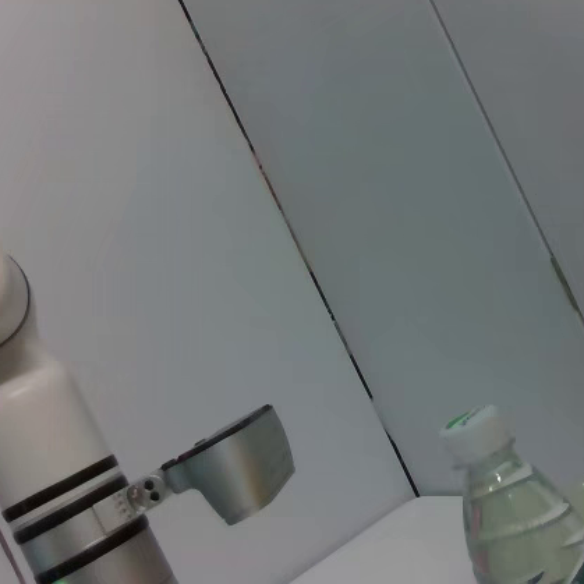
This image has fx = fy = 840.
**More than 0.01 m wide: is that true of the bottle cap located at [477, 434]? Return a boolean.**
true

